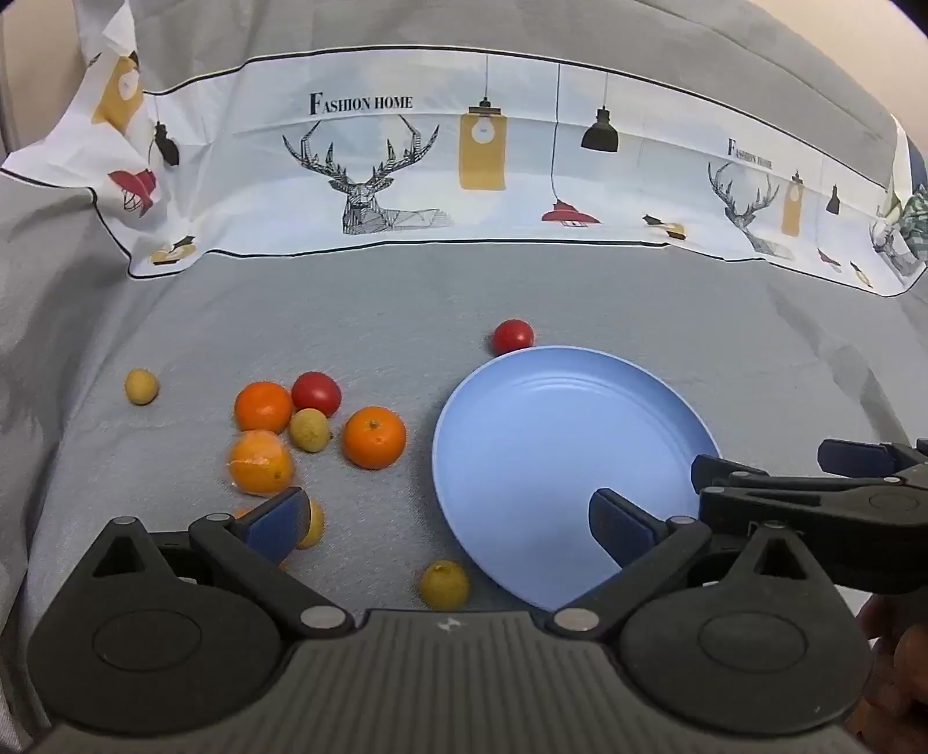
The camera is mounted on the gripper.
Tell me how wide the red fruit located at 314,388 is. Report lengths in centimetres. Roughly 3.5 centimetres.
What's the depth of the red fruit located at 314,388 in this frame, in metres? Roughly 0.274 metres.
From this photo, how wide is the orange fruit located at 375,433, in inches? Roughly 1.5 inches.
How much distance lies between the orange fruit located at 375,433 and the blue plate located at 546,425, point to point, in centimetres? Roughly 11.9 centimetres.
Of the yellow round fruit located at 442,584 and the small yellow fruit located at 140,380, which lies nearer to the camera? The yellow round fruit.
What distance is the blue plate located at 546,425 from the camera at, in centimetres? Roughly 29.7 centimetres.
